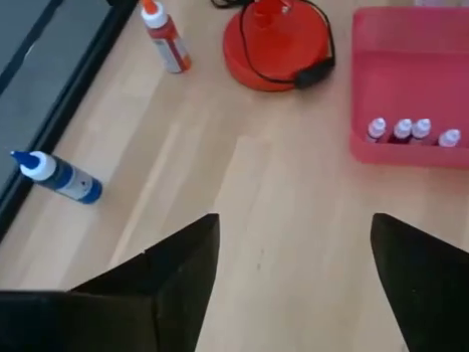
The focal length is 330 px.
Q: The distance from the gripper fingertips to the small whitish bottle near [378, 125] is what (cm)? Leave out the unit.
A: 28.9
